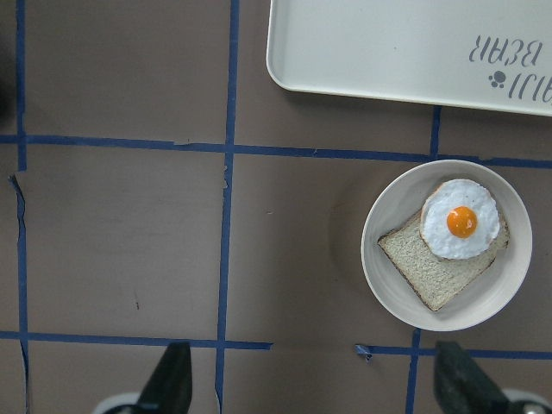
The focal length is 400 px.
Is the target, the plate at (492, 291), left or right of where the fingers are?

In this image, the plate at (492, 291) sits on the gripper's right.

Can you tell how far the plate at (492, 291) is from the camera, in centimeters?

The distance between the lens and the plate at (492, 291) is 47.8 cm.

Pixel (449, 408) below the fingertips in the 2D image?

Yes.

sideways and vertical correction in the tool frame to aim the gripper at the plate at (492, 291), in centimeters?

The in-plane displacement from the gripper axis to the plate at (492, 291) amounts to 24.4 cm right and 7.5 cm down.

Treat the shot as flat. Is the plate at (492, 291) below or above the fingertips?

In the shot, the plate at (492, 291) is above the fingertips.

